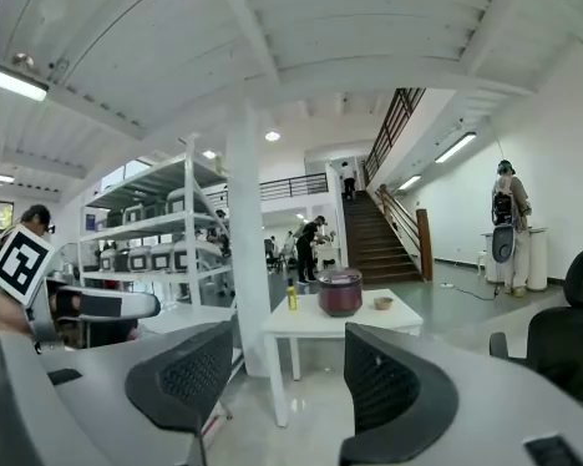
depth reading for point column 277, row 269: 6.16 m
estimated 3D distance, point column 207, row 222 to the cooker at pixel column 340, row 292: 1.21 m
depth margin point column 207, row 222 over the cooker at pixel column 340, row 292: 0.63 m
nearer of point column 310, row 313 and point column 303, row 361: Point column 310, row 313
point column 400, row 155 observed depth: 3.47 m
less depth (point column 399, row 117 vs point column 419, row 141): Point column 419, row 141
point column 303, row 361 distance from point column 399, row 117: 4.60 m
